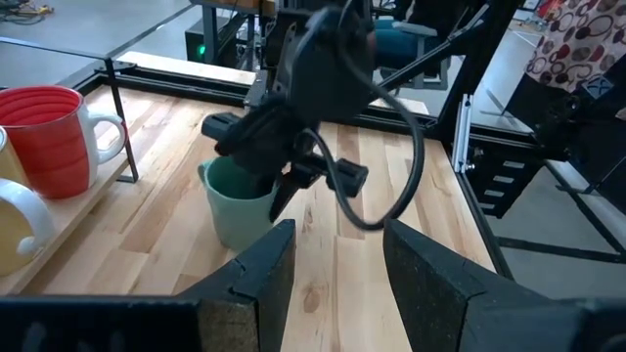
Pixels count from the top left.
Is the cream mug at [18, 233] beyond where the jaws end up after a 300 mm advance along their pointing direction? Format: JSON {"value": false}
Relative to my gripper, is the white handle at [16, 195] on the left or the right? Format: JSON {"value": "left"}
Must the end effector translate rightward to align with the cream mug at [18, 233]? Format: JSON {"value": false}
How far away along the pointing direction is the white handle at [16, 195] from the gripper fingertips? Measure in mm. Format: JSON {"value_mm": 115}
